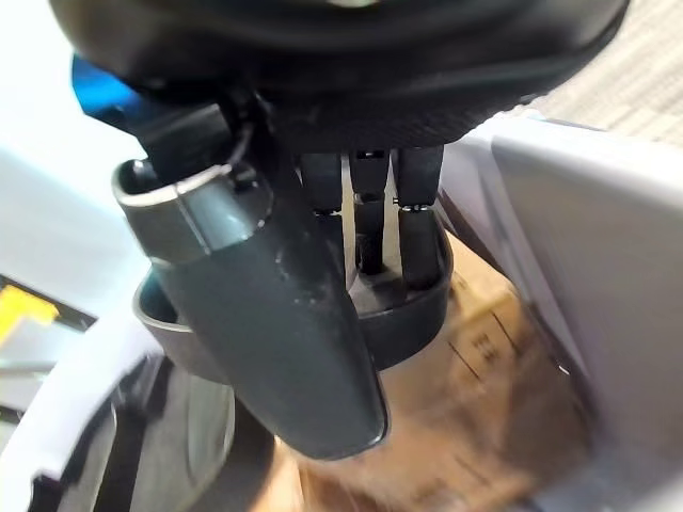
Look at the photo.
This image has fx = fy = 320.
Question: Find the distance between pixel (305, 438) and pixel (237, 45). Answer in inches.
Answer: 3.2 in.

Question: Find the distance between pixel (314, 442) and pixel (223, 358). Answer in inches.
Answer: 1.3 in.

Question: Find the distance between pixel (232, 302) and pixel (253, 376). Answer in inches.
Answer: 0.8 in.

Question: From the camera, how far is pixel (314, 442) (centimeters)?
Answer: 8.0 cm.

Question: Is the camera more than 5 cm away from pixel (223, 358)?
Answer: Yes.

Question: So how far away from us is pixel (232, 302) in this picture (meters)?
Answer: 0.058 m.

